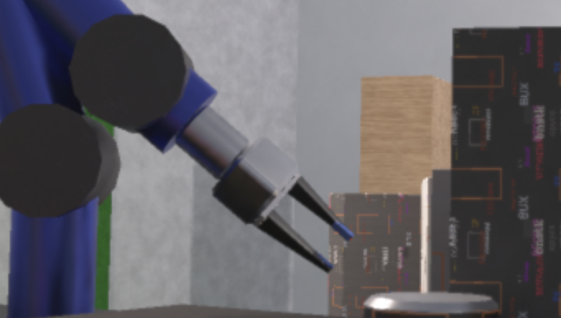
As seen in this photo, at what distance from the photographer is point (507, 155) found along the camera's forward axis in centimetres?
65.1

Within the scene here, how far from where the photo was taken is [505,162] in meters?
0.651

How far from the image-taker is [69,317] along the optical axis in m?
0.765

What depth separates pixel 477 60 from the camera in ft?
2.159

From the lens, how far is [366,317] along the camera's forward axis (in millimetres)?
613

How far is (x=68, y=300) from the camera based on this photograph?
43.58 inches

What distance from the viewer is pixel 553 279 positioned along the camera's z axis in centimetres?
64.0

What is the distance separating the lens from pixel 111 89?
108.4 centimetres

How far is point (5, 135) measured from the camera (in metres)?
1.089
